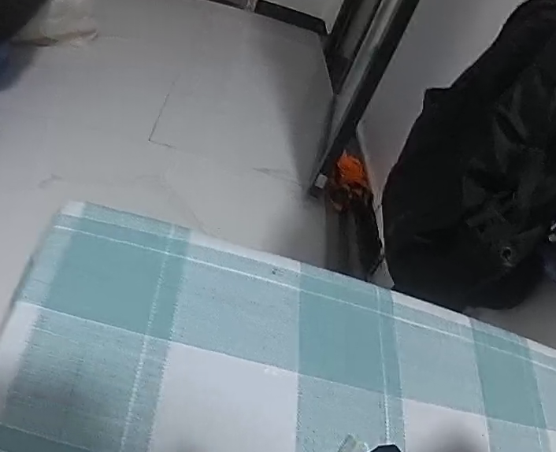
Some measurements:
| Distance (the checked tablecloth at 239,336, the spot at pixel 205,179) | 32.9 in |
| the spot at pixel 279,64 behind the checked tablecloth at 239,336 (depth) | 58.7 in |
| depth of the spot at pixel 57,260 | 10.0 in |
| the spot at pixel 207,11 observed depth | 78.9 in |
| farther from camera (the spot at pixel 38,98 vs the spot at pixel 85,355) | the spot at pixel 38,98 |
